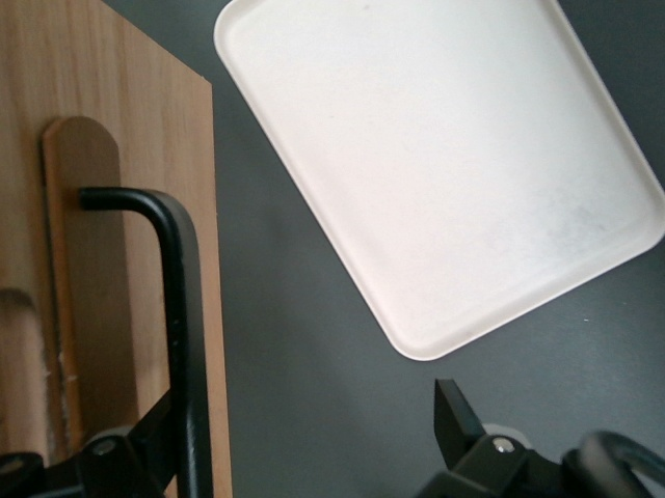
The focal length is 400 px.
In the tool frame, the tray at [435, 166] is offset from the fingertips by 4 in right, 4 in up and 9 in forward.
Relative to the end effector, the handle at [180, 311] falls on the left.
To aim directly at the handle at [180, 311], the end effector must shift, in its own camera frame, up.
